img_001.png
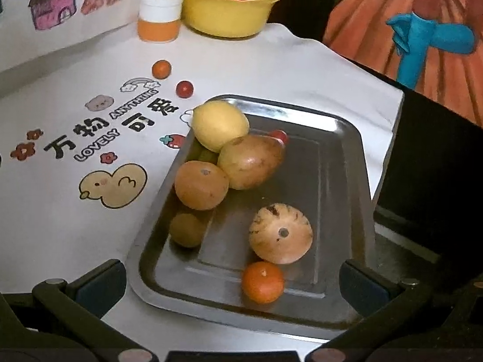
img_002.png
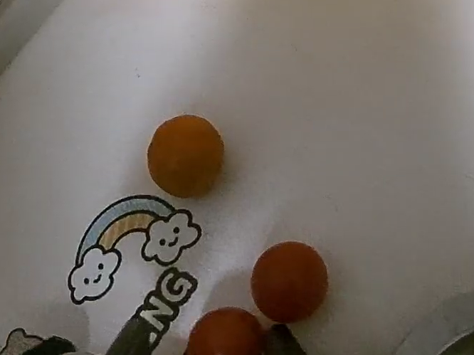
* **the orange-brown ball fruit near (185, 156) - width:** 29 millimeters.
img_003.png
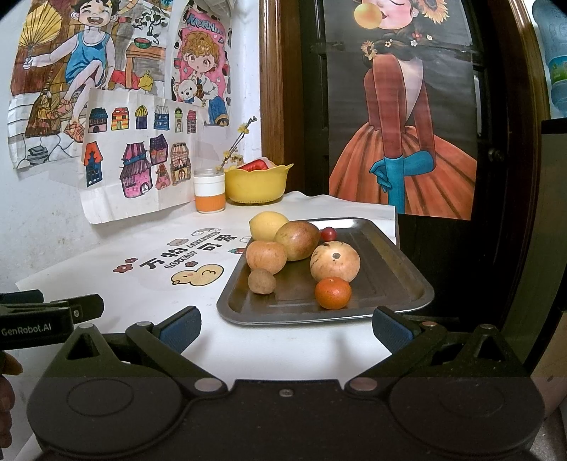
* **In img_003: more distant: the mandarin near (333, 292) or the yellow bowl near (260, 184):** The yellow bowl.
